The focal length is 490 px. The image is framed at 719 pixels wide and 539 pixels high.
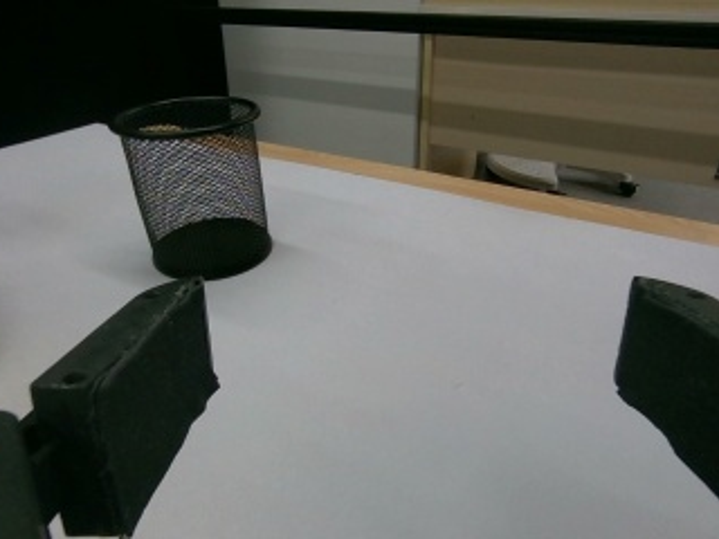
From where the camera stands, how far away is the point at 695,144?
3.929 feet

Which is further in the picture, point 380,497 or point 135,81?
point 135,81

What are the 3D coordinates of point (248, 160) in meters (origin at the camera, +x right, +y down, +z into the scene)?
(-0.068, -0.067, 0.303)

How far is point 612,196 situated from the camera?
1.905 meters

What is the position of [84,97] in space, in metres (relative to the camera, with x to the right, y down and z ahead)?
(-0.811, -0.508, 1.447)

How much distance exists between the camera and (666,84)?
3.836ft

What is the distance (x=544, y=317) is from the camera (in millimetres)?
278

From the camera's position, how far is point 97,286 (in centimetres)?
31.4

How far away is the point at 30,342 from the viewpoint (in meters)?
0.264

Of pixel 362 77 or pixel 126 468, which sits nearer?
pixel 126 468

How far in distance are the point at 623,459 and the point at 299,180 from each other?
14.13 inches

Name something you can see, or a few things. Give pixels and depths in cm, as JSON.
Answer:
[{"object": "cup", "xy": [196, 187], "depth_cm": 28.8}]

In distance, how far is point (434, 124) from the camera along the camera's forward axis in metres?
1.524

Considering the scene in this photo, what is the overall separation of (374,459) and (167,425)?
0.442 feet

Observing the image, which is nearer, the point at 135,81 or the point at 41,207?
the point at 41,207

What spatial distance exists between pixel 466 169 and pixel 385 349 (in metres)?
1.792

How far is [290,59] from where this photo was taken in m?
1.621

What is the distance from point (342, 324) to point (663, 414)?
19.8 centimetres
